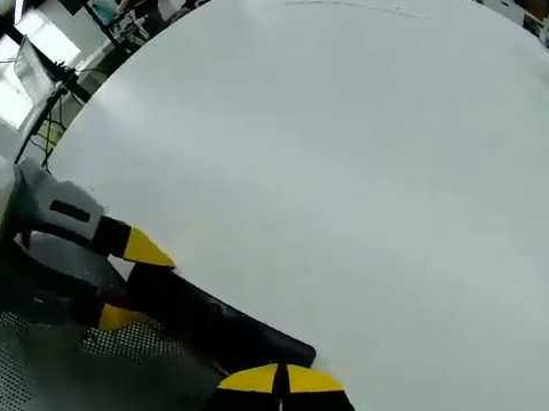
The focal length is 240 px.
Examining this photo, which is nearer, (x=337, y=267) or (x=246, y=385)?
(x=246, y=385)

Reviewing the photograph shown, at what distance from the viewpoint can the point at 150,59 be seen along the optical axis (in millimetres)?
435

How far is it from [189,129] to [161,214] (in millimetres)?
99

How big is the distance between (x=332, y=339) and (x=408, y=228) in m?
0.085

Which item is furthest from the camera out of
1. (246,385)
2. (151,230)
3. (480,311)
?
(151,230)

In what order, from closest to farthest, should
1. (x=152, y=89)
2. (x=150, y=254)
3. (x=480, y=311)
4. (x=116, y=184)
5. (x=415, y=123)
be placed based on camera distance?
(x=480, y=311)
(x=150, y=254)
(x=415, y=123)
(x=116, y=184)
(x=152, y=89)

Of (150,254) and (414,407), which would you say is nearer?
(414,407)

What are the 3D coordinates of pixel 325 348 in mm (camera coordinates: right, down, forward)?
(30, 83, 120)

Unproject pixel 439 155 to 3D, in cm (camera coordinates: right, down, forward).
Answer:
(12.7, -4.5, 15.5)

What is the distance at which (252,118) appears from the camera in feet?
0.720

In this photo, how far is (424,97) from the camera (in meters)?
0.183

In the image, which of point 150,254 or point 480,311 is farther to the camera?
point 150,254

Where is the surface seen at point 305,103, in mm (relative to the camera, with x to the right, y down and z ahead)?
(28, -97, 211)

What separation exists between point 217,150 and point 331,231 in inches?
4.96

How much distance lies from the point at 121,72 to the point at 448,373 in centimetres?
80.9

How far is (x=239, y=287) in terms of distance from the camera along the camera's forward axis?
5.95 inches

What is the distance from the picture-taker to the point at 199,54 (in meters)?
0.343

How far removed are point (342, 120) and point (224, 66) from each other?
0.199 m

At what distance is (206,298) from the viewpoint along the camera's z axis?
146mm

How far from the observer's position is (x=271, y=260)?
0.154 m

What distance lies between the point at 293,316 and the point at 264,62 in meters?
0.285

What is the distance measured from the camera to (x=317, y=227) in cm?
15.5

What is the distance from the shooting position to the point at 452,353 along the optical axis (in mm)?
96
